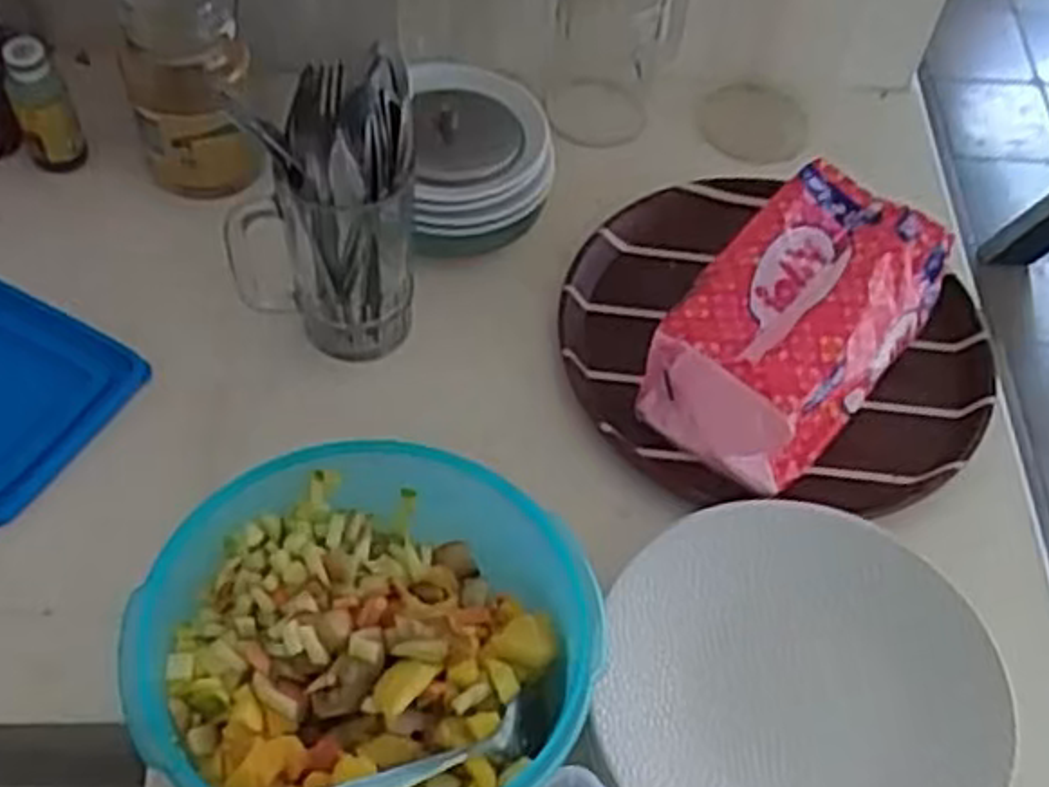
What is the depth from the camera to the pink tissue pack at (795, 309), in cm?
70.4
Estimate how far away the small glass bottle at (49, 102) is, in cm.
74.6
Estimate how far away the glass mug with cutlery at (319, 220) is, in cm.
66.6
